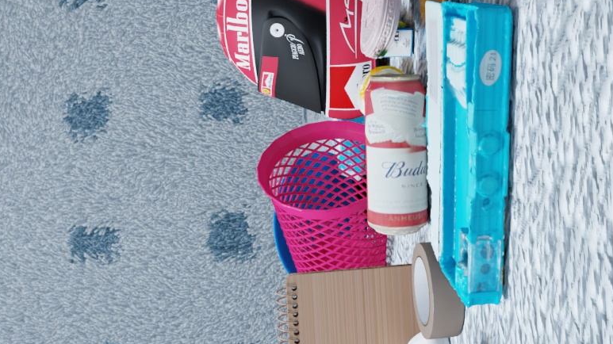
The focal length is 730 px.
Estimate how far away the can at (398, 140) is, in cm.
78.6
